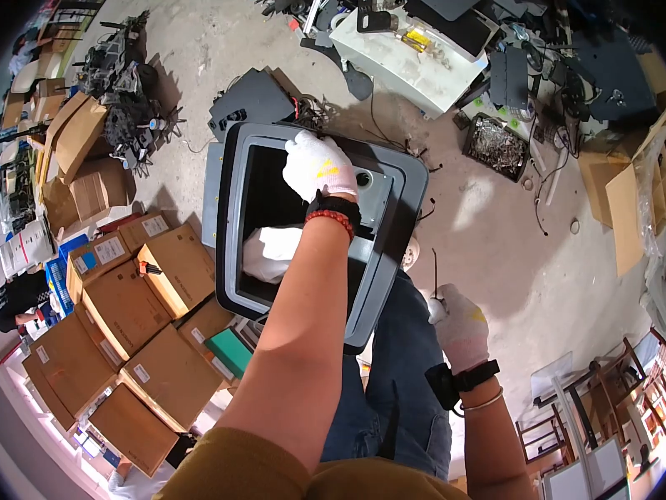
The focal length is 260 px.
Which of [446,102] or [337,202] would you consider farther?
[446,102]

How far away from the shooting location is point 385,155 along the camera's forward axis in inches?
14.31

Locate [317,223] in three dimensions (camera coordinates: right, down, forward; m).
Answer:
(-0.017, -0.030, 0.290)

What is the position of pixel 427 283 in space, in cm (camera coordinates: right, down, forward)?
(38.1, 13.2, 97.6)

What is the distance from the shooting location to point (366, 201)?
594mm

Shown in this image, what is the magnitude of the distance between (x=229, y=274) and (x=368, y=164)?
1.158ft

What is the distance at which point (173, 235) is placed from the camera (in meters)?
1.11

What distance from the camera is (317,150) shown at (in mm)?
318

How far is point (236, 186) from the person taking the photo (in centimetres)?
43.2

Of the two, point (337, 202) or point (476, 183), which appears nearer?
point (337, 202)

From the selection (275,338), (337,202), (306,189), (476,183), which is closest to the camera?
(275,338)

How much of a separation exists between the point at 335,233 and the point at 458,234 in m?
0.81

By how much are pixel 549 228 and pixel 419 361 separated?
856 mm

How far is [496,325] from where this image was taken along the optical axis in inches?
39.41

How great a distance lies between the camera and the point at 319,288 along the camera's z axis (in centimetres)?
24.4

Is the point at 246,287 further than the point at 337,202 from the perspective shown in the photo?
Yes

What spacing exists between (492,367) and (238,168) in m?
0.51

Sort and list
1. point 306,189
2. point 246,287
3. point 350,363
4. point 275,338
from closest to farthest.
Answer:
point 275,338 → point 306,189 → point 350,363 → point 246,287

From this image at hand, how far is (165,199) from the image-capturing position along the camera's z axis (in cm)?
119.3

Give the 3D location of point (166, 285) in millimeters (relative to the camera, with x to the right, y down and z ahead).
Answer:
(-744, 144, 956)

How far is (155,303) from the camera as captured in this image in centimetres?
98.7

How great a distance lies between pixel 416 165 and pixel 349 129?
62.7 cm

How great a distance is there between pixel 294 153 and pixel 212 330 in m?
1.10
